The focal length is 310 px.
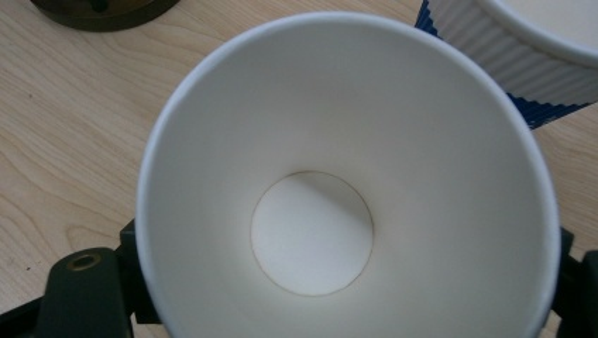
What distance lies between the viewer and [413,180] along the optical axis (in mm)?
88

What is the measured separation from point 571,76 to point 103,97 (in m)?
0.199

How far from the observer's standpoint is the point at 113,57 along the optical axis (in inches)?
6.93

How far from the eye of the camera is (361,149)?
97mm

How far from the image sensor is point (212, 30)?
18.4cm

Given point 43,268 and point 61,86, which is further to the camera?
point 61,86

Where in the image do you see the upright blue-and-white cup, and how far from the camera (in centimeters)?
[523,58], 7.9 centimeters

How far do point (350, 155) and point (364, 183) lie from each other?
0.016 meters

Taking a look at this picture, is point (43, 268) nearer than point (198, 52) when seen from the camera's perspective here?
Yes

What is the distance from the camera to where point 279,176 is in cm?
12.7

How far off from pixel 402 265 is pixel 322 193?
4.8cm

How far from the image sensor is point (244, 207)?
0.109m

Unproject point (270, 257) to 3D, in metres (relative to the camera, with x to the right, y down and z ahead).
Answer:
(-0.011, 0.034, 0.121)

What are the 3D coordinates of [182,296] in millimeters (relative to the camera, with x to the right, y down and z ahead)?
(-23, 25, 60)

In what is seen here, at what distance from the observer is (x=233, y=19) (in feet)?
0.613

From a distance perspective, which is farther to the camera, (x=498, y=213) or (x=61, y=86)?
(x=61, y=86)

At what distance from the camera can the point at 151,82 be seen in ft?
0.562
